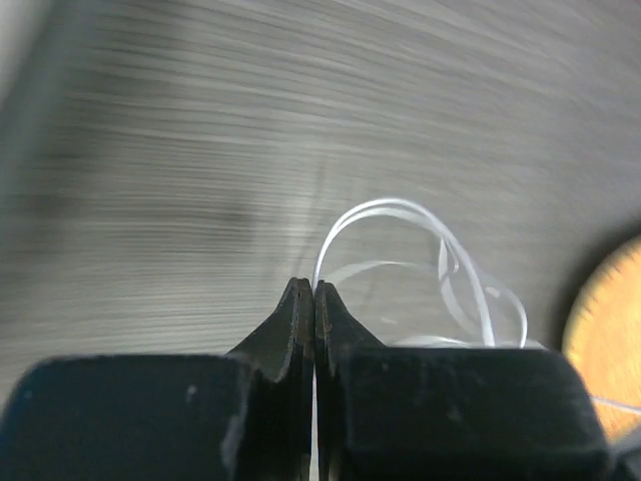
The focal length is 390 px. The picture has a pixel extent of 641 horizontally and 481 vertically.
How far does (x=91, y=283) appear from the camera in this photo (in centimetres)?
15.7

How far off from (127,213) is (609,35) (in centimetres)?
27.3

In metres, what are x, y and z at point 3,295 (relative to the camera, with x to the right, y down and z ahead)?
(-0.119, 0.020, 0.146)

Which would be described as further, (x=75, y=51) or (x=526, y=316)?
(x=526, y=316)

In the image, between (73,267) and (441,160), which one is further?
(441,160)

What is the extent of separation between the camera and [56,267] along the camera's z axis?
0.15 m

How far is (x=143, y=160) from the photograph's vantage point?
0.491 ft

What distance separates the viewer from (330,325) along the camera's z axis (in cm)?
9.8

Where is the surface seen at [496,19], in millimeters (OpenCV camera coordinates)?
(86, -109, 191)

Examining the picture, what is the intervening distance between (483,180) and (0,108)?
0.22m

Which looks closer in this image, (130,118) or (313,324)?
(313,324)

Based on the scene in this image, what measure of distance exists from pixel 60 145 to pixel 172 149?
38 millimetres

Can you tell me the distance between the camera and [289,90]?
0.535 ft

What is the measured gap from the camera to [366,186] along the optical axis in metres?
0.19

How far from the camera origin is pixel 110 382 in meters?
0.03

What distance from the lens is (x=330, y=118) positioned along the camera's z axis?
174 millimetres

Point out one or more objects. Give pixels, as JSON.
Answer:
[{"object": "white cable", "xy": [425, 215]}]

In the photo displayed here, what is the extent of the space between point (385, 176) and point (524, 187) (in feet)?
0.33
